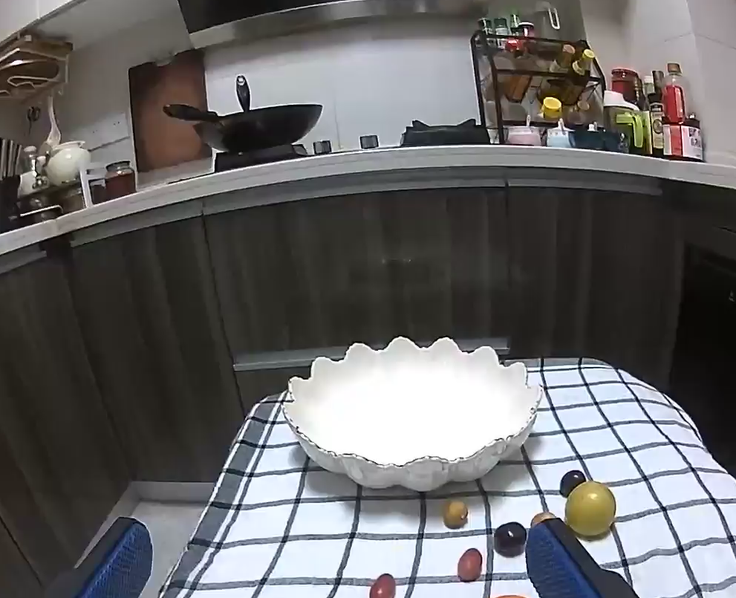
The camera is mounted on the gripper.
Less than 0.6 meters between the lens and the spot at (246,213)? no
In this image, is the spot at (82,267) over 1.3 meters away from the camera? no
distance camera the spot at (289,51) 1.28 meters
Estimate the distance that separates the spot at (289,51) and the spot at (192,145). 0.43 meters
